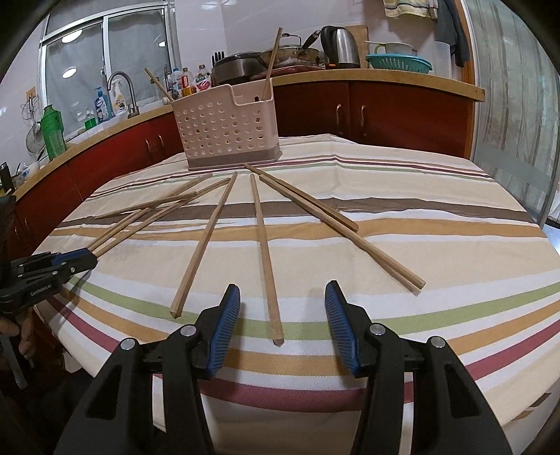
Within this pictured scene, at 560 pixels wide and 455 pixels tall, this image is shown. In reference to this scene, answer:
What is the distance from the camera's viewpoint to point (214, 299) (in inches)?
5.43

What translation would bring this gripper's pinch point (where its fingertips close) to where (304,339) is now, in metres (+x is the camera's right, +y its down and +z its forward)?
(0.011, 0.021, -0.021)

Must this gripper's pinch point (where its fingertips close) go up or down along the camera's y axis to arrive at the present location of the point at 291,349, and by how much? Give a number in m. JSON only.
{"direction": "down", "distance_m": 0.025}

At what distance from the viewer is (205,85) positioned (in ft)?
3.379

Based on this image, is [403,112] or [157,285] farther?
[403,112]

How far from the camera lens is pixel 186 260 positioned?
17.3 centimetres

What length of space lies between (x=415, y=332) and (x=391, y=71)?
24.63 inches

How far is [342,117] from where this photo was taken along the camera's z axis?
59.3 centimetres

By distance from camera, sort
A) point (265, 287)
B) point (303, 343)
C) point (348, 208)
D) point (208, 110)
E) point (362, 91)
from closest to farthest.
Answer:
1. point (303, 343)
2. point (265, 287)
3. point (348, 208)
4. point (208, 110)
5. point (362, 91)

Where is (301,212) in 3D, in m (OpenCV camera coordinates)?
(0.019, -0.023, 0.209)

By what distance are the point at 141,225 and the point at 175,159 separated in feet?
1.307

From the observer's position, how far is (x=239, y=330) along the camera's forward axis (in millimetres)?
117

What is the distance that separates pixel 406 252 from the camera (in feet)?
0.482

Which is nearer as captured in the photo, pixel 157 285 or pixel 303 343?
pixel 303 343

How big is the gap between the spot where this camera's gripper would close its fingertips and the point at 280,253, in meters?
0.044

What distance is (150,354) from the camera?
0.198 ft

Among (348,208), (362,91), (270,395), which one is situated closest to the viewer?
(270,395)

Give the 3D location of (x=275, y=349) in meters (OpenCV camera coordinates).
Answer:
(-0.003, 0.062, 0.105)

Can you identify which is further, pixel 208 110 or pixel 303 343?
pixel 208 110

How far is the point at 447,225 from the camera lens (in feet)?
0.538

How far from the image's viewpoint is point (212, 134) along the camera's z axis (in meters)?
0.322

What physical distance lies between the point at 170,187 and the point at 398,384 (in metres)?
0.382

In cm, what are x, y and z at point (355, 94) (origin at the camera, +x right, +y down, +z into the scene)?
(22.5, -42.9, 52.0)

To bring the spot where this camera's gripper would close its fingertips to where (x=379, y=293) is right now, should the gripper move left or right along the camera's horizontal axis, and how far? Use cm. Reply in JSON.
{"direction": "right", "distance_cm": 6.1}

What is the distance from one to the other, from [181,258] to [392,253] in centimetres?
17.6

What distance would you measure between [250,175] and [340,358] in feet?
0.868

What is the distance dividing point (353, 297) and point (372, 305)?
13 mm
